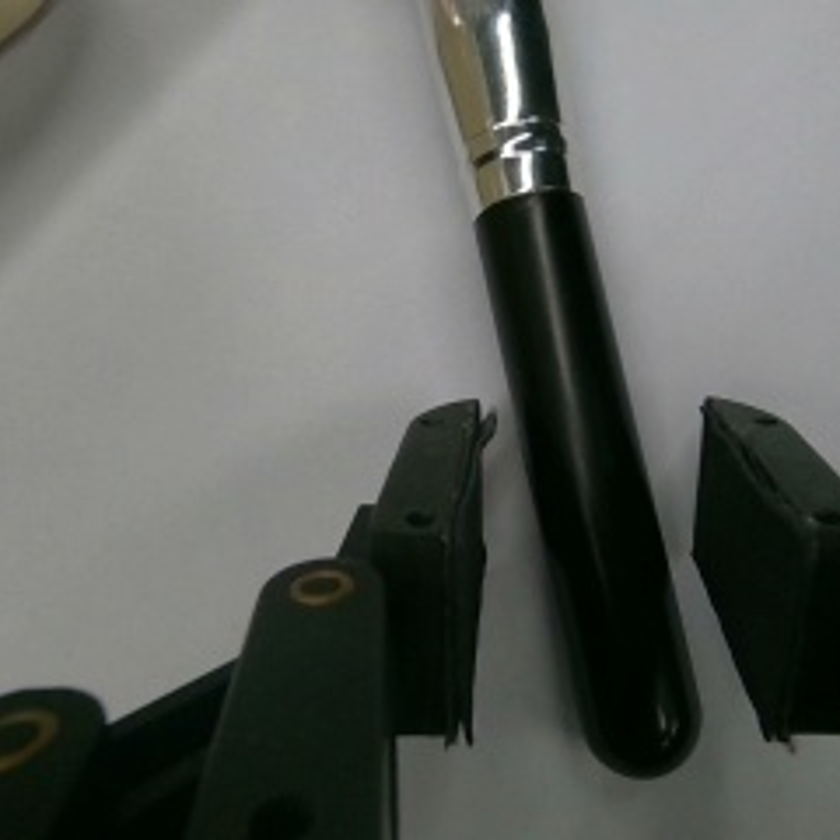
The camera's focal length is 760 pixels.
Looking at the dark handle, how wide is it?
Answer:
1.3 cm
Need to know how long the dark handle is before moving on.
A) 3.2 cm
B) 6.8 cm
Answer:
B) 6.8 cm
